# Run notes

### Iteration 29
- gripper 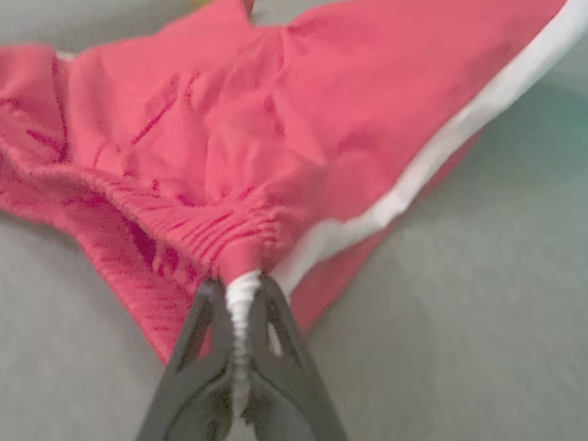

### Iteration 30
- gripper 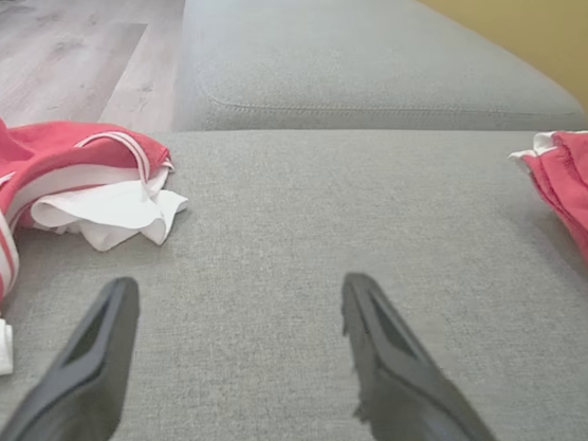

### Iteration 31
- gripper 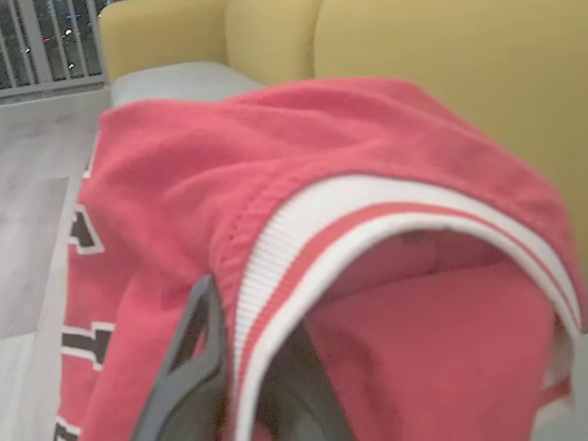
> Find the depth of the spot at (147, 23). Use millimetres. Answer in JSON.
{"value_mm": 2620}
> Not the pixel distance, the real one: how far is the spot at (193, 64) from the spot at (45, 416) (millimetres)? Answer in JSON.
{"value_mm": 1912}
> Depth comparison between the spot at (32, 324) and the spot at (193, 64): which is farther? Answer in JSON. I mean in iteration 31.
{"value": "spot at (193, 64)"}
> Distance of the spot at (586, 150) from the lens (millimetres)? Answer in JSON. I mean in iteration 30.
{"value_mm": 323}
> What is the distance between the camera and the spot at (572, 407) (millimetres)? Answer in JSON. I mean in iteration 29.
{"value_mm": 159}
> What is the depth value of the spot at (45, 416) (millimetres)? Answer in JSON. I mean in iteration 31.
{"value_mm": 942}
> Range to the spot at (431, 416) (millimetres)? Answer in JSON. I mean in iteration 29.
{"value_mm": 150}
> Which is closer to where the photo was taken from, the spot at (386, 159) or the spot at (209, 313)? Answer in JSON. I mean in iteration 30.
{"value": "spot at (209, 313)"}
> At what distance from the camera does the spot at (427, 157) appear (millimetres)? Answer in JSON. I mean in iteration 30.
{"value_mm": 441}
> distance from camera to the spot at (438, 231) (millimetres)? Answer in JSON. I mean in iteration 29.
{"value_mm": 213}
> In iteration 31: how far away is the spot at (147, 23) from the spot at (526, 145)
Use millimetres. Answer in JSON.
{"value_mm": 2298}
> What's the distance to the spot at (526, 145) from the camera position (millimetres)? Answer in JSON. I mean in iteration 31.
{"value_mm": 805}
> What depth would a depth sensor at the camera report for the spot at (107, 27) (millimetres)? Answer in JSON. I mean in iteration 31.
{"value_mm": 2608}
